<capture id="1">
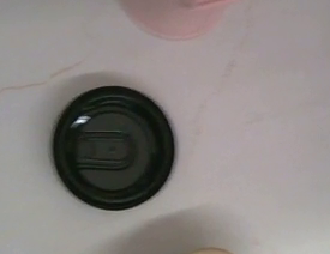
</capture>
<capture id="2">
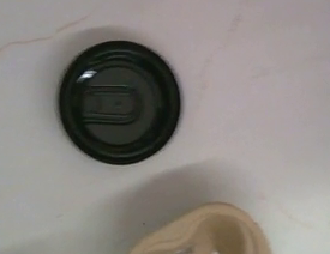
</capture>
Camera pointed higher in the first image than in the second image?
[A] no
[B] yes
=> B
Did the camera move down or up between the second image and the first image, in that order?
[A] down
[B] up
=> B
